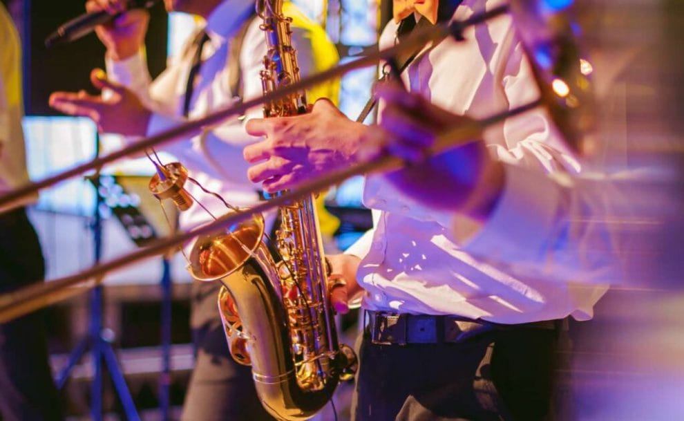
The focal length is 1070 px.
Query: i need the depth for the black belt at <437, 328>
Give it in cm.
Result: The camera is 177.5cm from the black belt at <437, 328>.
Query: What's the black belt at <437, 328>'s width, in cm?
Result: Around 4.4cm across.
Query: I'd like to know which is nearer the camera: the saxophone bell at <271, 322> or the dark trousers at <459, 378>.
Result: The dark trousers is closer.
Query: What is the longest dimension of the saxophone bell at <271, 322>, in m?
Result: I'd put the saxophone bell at <271, 322> at 0.396m.
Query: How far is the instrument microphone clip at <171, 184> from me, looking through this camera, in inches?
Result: 78.7in or so.
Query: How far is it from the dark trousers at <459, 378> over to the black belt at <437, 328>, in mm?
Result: Straight line: 90mm.
